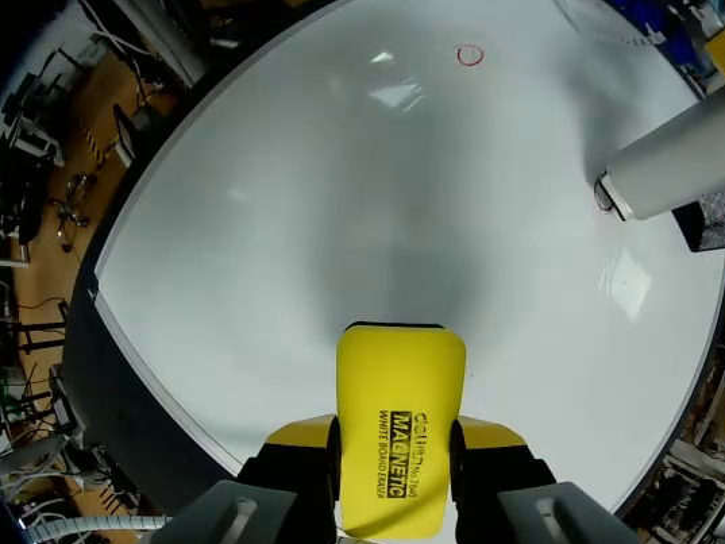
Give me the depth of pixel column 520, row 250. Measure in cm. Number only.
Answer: 16.4
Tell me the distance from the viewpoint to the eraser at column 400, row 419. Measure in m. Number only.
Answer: 0.089
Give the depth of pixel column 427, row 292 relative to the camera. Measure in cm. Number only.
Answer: 16.6
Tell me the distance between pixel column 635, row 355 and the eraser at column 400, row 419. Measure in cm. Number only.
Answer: 22.2
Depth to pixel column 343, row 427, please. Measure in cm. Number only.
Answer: 9.2
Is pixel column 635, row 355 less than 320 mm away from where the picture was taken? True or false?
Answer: True
